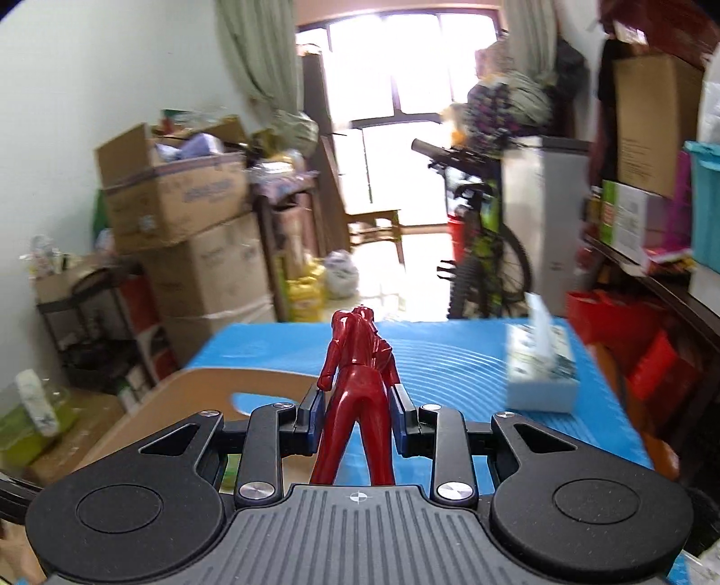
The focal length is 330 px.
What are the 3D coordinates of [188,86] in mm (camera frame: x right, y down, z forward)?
(-1058, -1436, 1540)

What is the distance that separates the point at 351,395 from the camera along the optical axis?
0.117 metres

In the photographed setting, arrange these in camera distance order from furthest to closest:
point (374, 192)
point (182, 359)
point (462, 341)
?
point (374, 192) → point (182, 359) → point (462, 341)

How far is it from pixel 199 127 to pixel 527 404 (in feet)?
6.016

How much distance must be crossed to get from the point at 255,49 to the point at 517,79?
1521 millimetres

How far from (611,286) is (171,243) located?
147.1 centimetres

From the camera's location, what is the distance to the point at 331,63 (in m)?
2.101

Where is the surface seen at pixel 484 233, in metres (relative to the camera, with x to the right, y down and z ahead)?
(0.382, -0.252, 0.950)

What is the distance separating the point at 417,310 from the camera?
1.711 m

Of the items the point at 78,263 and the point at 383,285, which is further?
the point at 383,285

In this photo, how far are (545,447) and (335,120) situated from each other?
255.4 centimetres

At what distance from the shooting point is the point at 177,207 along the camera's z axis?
82.1 cm

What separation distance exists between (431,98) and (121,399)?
3147mm

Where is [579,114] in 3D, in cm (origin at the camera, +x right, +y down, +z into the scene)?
(130.5, -118.8, 140.1)

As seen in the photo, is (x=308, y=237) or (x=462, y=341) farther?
(x=308, y=237)

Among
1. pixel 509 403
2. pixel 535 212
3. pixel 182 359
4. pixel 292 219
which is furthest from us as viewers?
pixel 292 219

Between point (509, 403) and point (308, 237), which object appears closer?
point (509, 403)

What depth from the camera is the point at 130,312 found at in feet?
3.179

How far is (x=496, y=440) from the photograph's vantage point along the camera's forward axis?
0.082 m

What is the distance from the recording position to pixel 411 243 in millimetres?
2826

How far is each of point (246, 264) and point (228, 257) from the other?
11.2 centimetres

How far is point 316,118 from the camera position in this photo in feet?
6.594

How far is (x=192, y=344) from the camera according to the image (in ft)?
3.504
